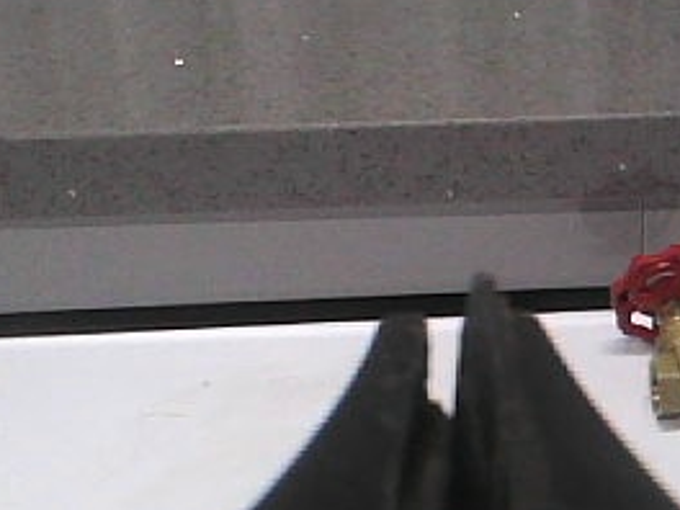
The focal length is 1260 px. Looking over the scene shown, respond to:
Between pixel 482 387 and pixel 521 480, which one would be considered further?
pixel 482 387

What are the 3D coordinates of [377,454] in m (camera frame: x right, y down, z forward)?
(0.003, 0.015, 0.097)

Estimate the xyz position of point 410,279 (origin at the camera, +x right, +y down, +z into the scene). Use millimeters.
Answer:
(33, 12, 599)

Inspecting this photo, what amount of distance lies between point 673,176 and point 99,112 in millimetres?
267

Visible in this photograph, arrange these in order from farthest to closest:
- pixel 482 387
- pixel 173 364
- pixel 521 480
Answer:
1. pixel 173 364
2. pixel 482 387
3. pixel 521 480

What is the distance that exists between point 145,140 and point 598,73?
0.220 metres

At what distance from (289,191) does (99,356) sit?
0.362 feet

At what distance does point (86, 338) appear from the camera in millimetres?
599

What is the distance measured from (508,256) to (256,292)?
0.120 m

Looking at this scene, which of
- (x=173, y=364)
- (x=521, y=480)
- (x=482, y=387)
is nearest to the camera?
(x=521, y=480)

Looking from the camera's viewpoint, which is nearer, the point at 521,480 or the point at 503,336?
the point at 521,480

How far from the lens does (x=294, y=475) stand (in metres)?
0.095

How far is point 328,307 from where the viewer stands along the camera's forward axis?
0.611m

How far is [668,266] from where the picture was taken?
1.725ft

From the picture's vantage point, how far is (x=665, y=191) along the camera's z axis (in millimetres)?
567

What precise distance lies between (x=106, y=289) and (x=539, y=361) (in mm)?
513

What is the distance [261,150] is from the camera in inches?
22.36

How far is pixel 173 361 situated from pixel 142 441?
0.206ft

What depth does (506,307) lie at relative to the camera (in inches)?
4.82

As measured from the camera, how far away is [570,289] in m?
0.598

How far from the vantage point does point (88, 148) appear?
0.571 m

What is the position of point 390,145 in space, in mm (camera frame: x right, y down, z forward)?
(22, -49, 563)

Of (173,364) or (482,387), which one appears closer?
(482,387)
